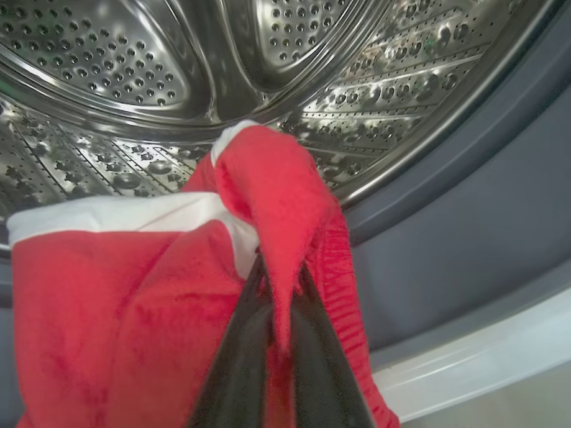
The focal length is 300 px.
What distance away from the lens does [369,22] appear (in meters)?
0.366

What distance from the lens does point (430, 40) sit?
0.315 meters

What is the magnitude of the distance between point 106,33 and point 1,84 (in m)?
0.124

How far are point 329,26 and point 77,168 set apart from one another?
0.351m

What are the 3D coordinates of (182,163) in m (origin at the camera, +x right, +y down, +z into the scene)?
(-0.133, -0.065, 0.390)

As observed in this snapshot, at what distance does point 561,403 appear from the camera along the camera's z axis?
166 millimetres

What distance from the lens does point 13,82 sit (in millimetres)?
313

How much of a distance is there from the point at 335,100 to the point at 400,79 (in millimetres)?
84

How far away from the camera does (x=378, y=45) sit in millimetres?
360

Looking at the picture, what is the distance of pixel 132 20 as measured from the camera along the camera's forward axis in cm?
34.2

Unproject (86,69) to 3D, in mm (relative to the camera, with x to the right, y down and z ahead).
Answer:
(-236, -173, 351)

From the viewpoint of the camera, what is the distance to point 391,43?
0.348 meters

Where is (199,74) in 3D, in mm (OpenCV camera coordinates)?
(-114, -185, 401)

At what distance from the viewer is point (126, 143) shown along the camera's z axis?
1.246 ft

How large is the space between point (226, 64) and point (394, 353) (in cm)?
39.4

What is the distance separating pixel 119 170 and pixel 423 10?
37.9 centimetres

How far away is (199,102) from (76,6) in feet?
0.537

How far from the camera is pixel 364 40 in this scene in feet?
1.224
